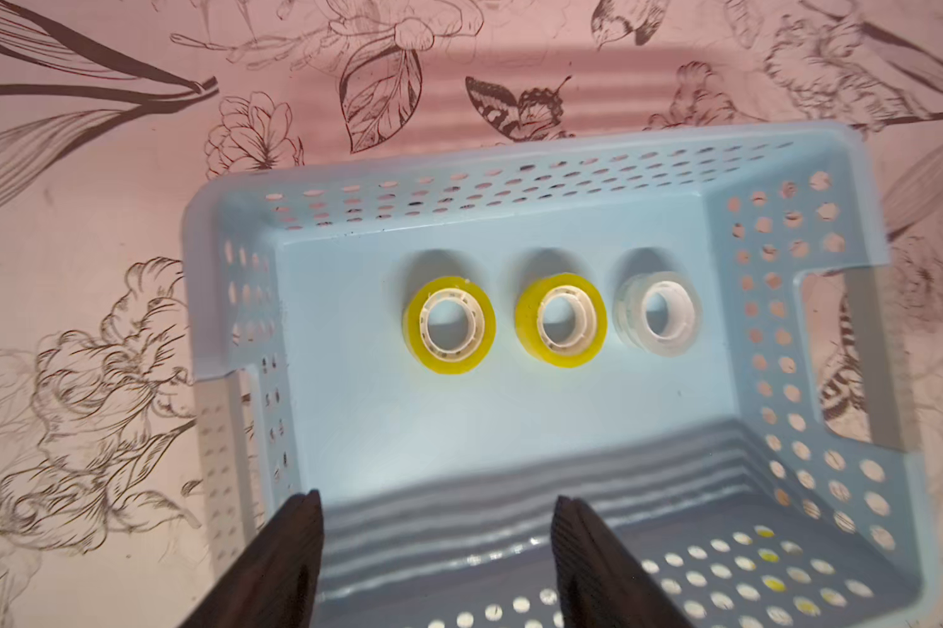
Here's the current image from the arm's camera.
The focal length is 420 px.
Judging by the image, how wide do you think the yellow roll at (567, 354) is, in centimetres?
Just about 5 centimetres.

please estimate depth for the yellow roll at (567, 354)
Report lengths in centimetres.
Approximately 23 centimetres.

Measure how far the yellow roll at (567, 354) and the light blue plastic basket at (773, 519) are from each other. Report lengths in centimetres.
~15 centimetres

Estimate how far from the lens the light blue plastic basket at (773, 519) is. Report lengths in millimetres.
About 241 millimetres.

